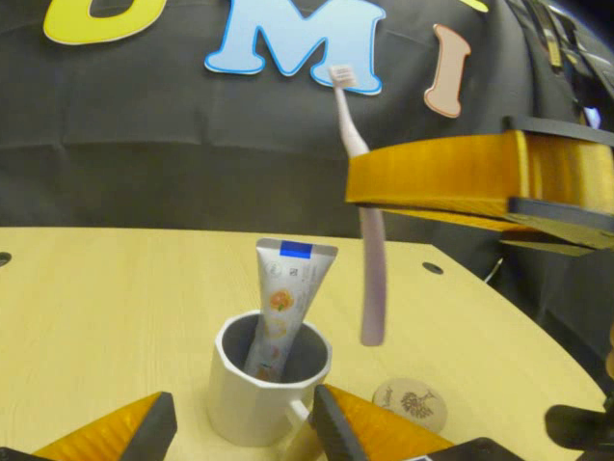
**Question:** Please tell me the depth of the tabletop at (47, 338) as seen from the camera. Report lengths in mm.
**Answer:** The camera is 226 millimetres from the tabletop at (47, 338).

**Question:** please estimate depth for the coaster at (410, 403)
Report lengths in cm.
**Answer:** The coaster at (410, 403) sits about 28.0 centimetres away.

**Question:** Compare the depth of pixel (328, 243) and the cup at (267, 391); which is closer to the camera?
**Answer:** The cup at (267, 391) is closer.

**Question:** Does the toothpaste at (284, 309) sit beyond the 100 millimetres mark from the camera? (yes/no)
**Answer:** yes

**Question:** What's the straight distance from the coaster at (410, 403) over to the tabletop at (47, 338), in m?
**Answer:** roughly 0.415 metres

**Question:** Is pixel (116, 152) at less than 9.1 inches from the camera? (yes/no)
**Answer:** no

